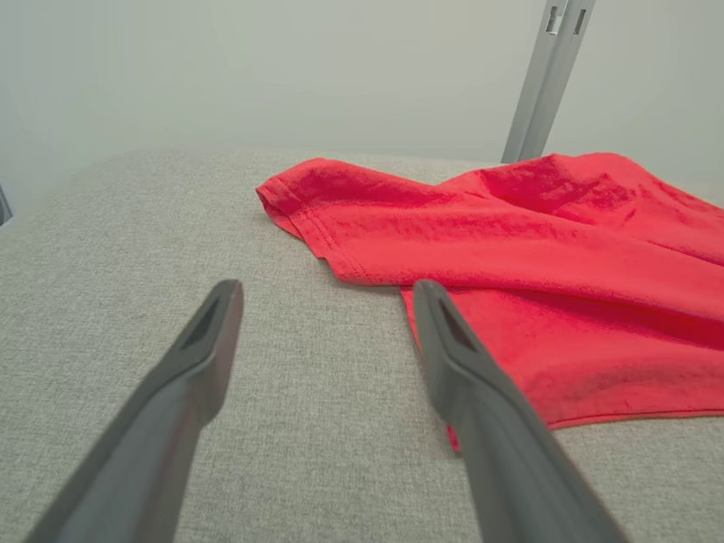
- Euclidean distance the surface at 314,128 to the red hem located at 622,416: 648 millimetres
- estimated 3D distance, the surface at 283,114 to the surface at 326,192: 472 millimetres
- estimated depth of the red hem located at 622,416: 214 millimetres
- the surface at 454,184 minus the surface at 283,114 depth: -387 millimetres
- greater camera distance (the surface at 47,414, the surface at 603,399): the surface at 603,399
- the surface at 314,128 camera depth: 741 millimetres
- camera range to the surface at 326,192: 313 millimetres
